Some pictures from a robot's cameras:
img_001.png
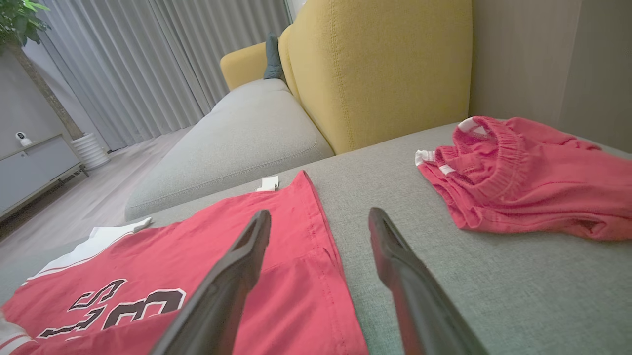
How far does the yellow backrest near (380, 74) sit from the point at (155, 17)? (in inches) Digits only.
147.1
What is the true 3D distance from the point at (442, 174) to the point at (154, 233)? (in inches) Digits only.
14.4
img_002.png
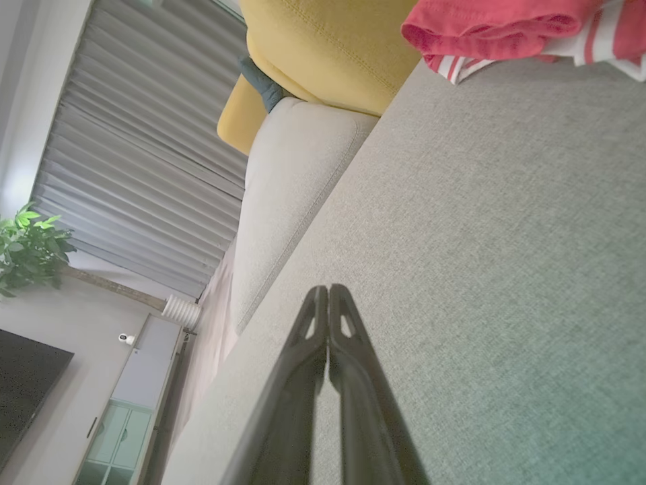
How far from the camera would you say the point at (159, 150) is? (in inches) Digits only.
142.1
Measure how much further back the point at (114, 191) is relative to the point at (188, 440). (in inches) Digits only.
124.9
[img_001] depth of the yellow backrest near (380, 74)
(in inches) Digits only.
18.5
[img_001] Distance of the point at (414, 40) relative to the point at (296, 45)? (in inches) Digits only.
22.6
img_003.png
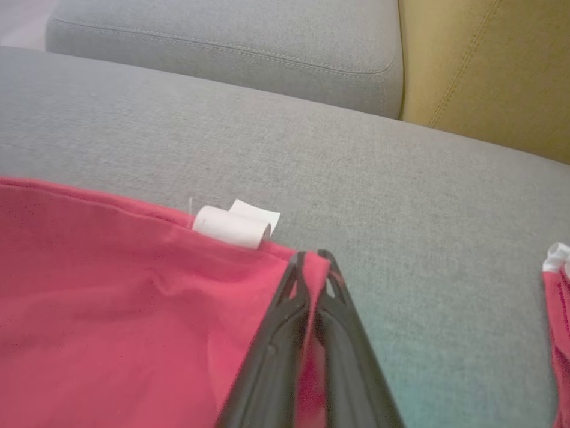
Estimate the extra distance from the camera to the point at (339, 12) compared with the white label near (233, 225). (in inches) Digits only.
14.0
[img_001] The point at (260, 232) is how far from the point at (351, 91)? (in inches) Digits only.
18.3
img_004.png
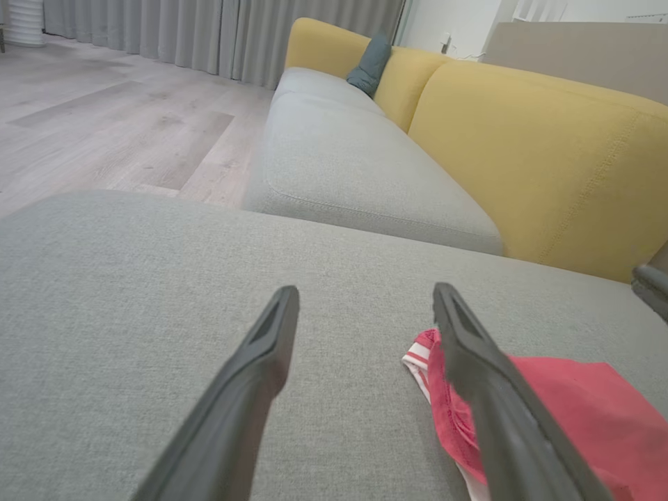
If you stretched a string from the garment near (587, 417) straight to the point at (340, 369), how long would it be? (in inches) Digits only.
7.3
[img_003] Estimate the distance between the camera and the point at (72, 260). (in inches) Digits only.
5.4
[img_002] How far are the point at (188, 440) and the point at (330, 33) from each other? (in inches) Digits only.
25.4
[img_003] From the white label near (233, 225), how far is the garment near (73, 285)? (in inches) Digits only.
3.2
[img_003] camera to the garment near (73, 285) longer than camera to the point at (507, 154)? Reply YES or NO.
NO.
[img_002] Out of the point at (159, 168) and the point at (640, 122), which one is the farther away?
point at (159, 168)
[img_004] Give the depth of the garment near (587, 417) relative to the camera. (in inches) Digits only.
8.7
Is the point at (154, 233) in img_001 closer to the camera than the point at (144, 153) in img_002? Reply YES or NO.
YES.
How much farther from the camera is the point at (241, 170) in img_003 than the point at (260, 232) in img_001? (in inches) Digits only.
4.4
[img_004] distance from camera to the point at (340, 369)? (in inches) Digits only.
10.1
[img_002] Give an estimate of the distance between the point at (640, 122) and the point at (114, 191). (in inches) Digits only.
169.5
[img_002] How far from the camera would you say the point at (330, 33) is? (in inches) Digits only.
19.5
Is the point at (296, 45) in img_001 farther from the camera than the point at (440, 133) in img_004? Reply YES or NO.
NO.
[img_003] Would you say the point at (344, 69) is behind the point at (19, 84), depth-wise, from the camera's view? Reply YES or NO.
YES.
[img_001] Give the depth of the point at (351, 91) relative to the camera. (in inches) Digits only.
19.3
